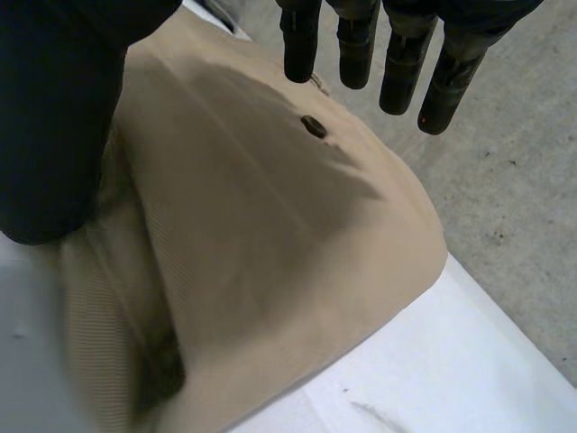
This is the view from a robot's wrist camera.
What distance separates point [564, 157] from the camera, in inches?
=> 20.6 inches.
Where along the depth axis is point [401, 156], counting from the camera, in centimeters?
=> 65.0 centimeters.
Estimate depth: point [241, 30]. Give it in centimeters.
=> 83.7 centimeters.
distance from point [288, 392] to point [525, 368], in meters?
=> 0.371 meters.
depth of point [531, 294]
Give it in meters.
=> 0.541 meters.
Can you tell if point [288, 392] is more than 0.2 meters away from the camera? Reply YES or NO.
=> NO.
